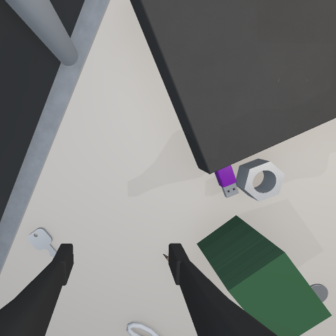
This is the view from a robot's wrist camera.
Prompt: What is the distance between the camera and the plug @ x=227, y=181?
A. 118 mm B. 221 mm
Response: B. 221 mm

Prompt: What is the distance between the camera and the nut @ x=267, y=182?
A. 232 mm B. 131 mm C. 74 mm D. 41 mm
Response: A. 232 mm

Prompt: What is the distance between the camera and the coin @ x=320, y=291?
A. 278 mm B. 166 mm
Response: A. 278 mm

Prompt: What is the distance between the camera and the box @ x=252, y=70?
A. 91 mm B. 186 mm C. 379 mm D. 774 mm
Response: B. 186 mm

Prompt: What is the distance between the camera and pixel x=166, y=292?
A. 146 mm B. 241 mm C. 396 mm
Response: B. 241 mm

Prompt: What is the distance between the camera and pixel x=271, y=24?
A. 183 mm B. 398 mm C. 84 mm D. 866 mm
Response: A. 183 mm

